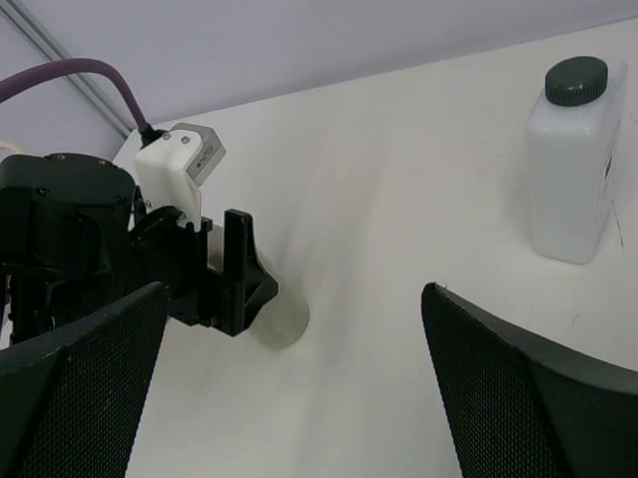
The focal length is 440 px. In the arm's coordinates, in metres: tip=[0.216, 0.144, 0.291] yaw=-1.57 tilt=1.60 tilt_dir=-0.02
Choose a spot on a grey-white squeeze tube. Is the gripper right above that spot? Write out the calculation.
Grey-white squeeze tube: pixel (279, 325)
Going straight down, the gripper lands at: (462, 473)
Offset right in the picture ≈ -0.143 m
Offset up in the picture ≈ 0.148 m
Picture right, in the arm's axes = (cos(yaw), sin(yaw)) = (cos(-1.57), sin(-1.57)) = (0.001, -1.000)
Picture up, in the arm's axes = (-sin(yaw), cos(yaw)) = (1.000, 0.001)
Move = offset right · picture right + offset up · picture up = -0.143 · (0.001, -1.000) + 0.148 · (1.000, 0.001) = (0.148, 0.143) m
Goal = tip + move = (0.216, 0.144) + (0.148, 0.143) = (0.364, 0.287) m
Length of the move = √(0.148² + 0.143²) = 0.206 m
Lined up (within 0.02 m)? 0.206 ≥ 0.02, so no
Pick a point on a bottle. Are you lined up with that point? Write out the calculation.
Bottle: pixel (574, 121)
Going straight down, the gripper lands at: (462, 473)
Offset right in the picture ≈ 0.142 m
Offset up in the picture ≈ 0.156 m
Picture right, in the arm's axes = (cos(yaw), sin(yaw)) = (cos(-1.57), sin(-1.57)) = (0.001, -1.000)
Picture up, in the arm's axes = (-sin(yaw), cos(yaw)) = (1.000, 0.001)
Move = offset right · picture right + offset up · picture up = 0.142 · (0.001, -1.000) + 0.156 · (1.000, 0.001) = (0.156, -0.142) m
Goal = tip + move = (0.216, 0.144) + (0.156, -0.142) = (0.372, 0.002) m
Length of the move = √(0.156² + (-0.142)²) = 0.211 m
Lined up (within 0.02 m)? 0.211 ≥ 0.02, so no
